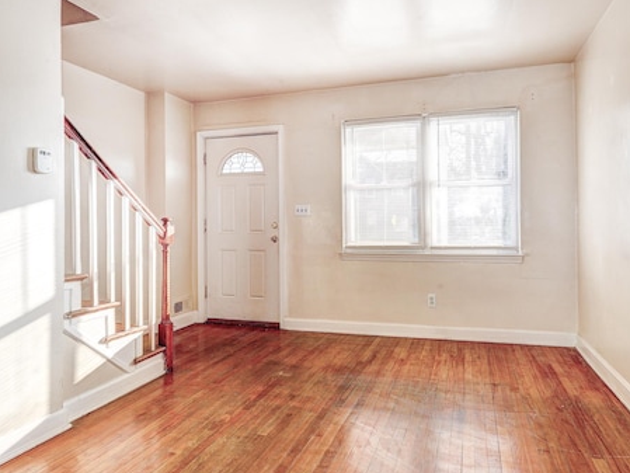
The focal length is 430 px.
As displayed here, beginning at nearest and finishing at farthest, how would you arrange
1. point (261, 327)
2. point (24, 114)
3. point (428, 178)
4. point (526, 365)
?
point (24, 114) < point (526, 365) < point (428, 178) < point (261, 327)

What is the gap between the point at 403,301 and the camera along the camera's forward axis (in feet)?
13.7

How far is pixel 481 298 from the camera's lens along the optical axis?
3.91 meters

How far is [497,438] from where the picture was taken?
87.7 inches

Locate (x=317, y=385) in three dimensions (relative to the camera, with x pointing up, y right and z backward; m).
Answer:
(-1.04, 0.03, -3.05)

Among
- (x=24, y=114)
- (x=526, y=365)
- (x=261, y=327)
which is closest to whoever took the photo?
(x=24, y=114)

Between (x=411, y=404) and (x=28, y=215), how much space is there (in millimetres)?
2412

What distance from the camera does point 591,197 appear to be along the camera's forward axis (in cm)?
316

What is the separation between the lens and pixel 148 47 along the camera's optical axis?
3.32 metres

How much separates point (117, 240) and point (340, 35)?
9.24ft

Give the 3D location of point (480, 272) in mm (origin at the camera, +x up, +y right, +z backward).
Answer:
(-338, 1552, -3896)

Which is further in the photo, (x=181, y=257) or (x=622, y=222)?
(x=181, y=257)

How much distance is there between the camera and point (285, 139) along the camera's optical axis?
4.55m

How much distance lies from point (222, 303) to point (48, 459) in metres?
2.77

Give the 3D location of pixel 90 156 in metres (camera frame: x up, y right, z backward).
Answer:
(0.51, -1.39, -2.77)

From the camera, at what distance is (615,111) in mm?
2569

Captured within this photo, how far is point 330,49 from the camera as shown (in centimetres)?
333

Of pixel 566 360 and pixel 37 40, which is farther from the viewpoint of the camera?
pixel 566 360

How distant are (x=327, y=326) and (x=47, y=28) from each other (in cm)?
332

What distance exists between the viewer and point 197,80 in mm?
4130

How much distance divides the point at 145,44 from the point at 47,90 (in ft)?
3.65

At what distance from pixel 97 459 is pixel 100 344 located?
79 cm

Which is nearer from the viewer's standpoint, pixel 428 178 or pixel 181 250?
pixel 428 178
